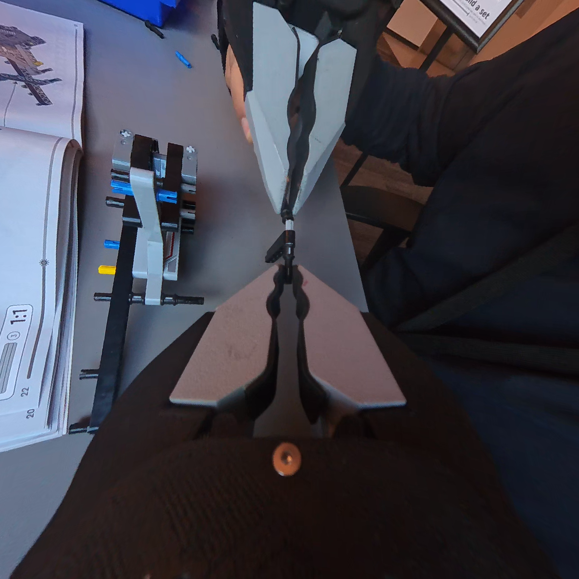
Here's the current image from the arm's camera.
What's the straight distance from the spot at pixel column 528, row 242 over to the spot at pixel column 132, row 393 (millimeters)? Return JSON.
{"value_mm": 261}

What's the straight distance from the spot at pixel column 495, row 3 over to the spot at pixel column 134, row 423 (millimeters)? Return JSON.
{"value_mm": 1086}

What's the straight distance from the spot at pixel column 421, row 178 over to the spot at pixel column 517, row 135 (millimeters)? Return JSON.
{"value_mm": 157}

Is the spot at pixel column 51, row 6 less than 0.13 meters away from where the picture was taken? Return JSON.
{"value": false}

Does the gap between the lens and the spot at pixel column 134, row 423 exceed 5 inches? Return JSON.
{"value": false}

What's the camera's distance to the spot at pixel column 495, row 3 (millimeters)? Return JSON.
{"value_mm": 611}

